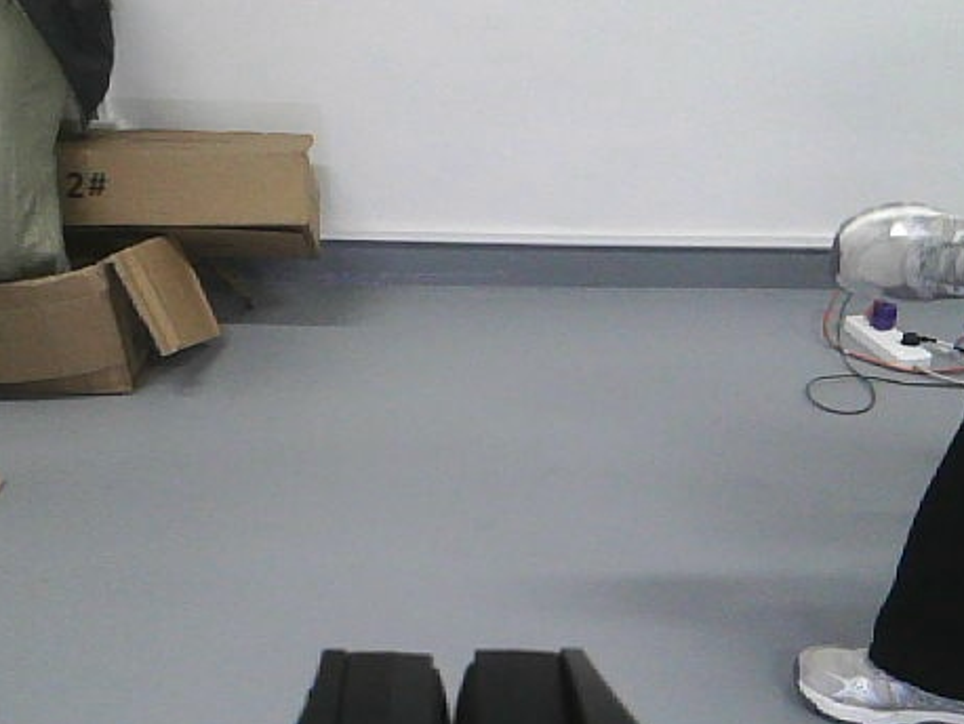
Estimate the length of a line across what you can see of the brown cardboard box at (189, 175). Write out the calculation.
True span ≈ 24.9 cm
Edges: (189, 133), (189, 251)
Apparent span = 251 − 133 = 118 px
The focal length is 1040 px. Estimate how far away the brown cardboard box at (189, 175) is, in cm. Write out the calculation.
Distance from the camera = focal length × true span ÷ apparent span = 1040 × 24.9 ÷ 118 = 219.5 cm
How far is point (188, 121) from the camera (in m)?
2.318
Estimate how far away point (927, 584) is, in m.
1.234
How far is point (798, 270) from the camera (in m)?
2.485
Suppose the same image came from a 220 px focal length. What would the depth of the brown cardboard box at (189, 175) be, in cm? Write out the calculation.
Distance from the camera = focal length × true span ÷ apparent span = 220 × 24.9 ÷ 118 = 46.4 cm
